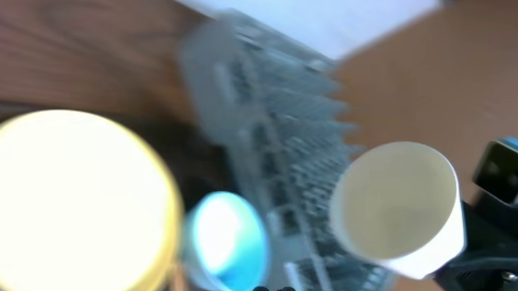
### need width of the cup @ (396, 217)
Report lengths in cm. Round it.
7

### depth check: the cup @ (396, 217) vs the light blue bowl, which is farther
light blue bowl

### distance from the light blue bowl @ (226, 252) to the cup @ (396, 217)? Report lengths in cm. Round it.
28

